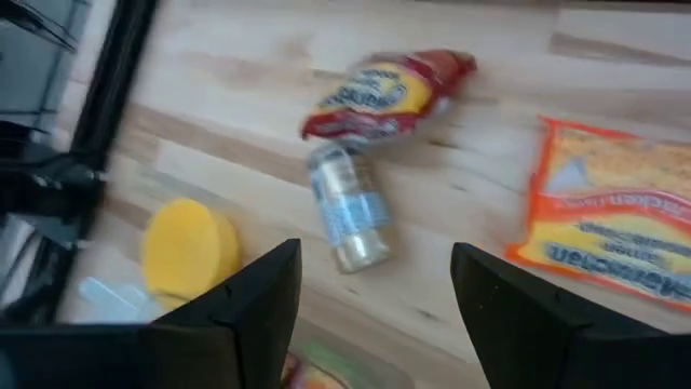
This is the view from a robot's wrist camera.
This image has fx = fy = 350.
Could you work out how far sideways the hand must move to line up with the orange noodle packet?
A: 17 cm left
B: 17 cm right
B
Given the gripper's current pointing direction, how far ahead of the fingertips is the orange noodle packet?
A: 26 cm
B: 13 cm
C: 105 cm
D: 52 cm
B
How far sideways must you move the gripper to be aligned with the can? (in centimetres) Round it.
1 cm left
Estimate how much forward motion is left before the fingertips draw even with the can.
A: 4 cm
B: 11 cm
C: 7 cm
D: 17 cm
D
